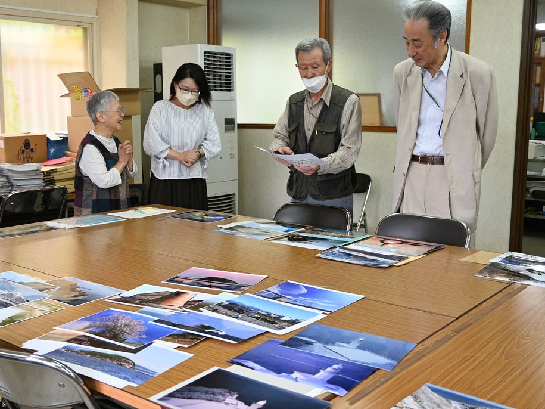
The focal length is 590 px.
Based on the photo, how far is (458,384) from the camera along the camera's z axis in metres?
1.26

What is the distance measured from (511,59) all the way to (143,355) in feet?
14.3

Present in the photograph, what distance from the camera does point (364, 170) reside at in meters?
5.82

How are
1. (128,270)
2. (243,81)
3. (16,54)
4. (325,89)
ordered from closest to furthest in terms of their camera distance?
(128,270)
(325,89)
(16,54)
(243,81)

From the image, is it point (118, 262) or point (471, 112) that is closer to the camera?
point (118, 262)

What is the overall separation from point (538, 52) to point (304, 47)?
22.6 ft

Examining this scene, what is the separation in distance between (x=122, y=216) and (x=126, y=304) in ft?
4.97

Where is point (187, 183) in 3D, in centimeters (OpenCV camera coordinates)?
(-61, -15, 421)

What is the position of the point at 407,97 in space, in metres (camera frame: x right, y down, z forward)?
(0.72, -0.57, 3.18)

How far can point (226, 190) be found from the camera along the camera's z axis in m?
6.29

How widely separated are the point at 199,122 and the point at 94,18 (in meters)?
2.73

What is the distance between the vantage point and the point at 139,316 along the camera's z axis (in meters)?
1.66

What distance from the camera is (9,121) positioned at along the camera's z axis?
569cm

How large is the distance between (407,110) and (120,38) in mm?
3819

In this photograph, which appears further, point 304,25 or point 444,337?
point 304,25

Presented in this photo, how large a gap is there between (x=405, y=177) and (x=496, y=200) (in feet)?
7.15

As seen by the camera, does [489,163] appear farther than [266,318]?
Yes

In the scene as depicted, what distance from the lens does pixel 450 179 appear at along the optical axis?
302cm

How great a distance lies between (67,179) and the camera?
17.0 feet

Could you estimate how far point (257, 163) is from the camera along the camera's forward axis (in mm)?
6745

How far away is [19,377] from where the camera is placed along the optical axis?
1327 millimetres

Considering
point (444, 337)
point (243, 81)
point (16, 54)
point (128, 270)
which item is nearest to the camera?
point (444, 337)

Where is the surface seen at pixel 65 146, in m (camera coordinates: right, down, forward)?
(-1.93, -0.54, 5.53)
